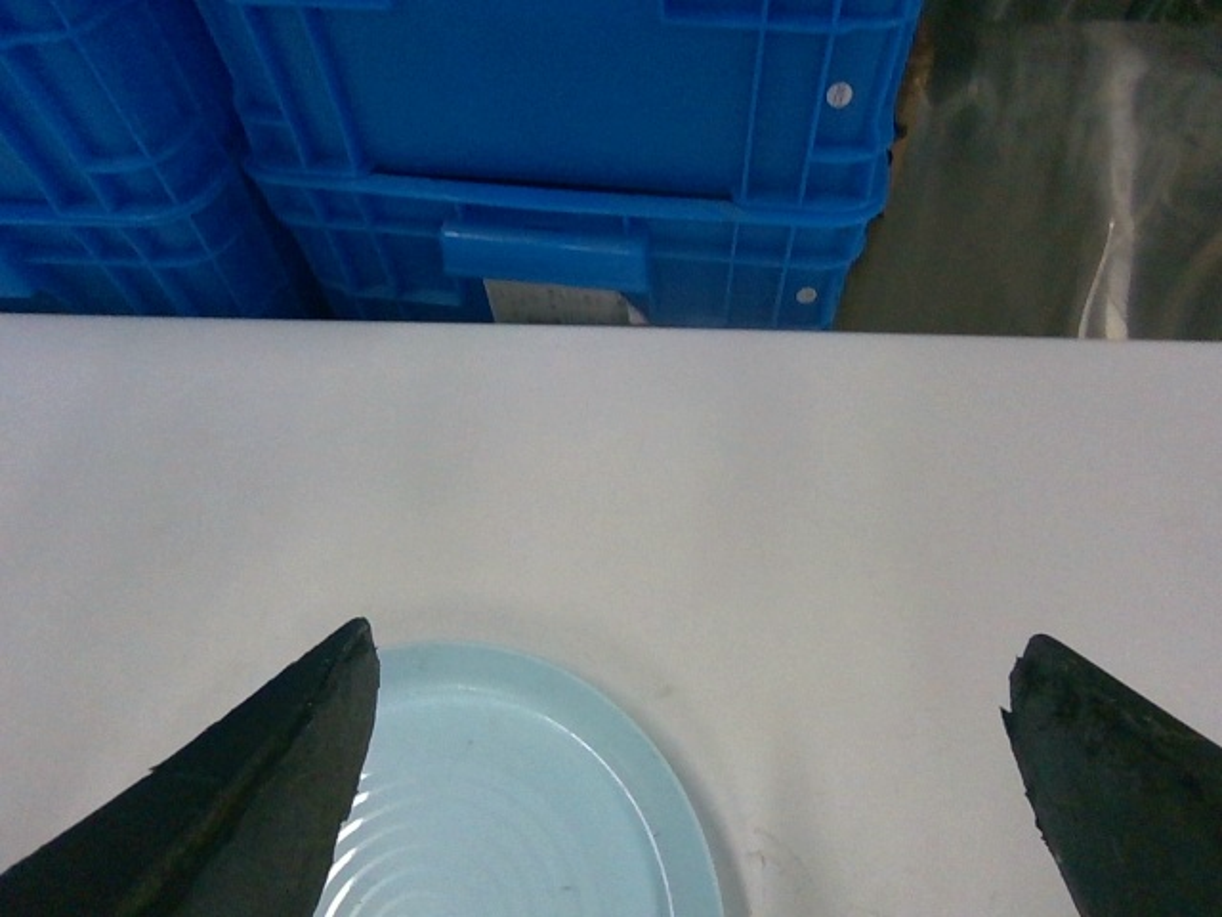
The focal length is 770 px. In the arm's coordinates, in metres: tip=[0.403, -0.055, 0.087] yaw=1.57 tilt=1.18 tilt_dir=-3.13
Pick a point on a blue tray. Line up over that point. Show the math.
Blue tray: pixel (518, 791)
Spot straight below the gripper: (662, 884)
Offset right in the image ≈ -0.047 m
Offset up in the image ≈ 0.027 m
Image right, in the arm's axes = (cos(yaw), sin(yaw)) = (cos(1.57), sin(1.57)) = (0.001, 1.000)
Image up, in the arm's axes = (-sin(yaw), cos(yaw)) = (-1.000, 0.001)
Move = offset right * image right + offset up * image up = -0.047 * (0.001, 1.000) + 0.027 * (-1.000, 0.001) = (-0.027, -0.047) m
New position = tip + move = (0.403, -0.055) + (-0.027, -0.047) = (0.376, -0.102) m
Distance to move = sqrt((-0.027)^2 + (-0.047)^2) = 0.054 m
Lined up to begin with (within 0.02 m)? 0.054 >= 0.02, so no
